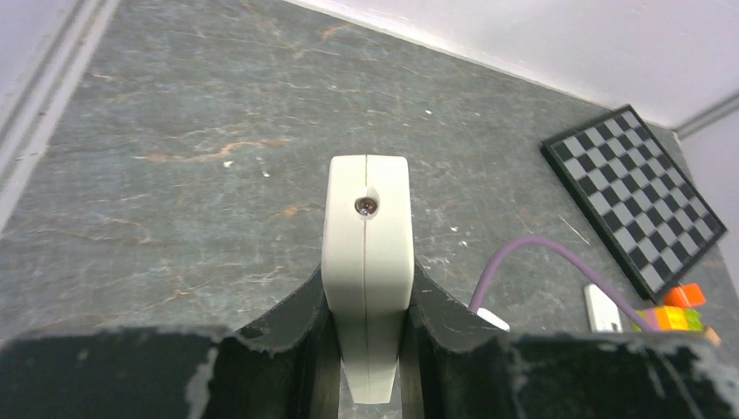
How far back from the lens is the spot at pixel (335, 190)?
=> roughly 88 millimeters
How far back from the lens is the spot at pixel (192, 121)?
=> roughly 471 millimeters
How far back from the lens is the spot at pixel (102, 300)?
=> roughly 364 millimeters
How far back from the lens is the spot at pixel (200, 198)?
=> roughly 435 millimeters
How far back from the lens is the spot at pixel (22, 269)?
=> roughly 354 millimeters
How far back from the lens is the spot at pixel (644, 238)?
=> roughly 638 millimeters
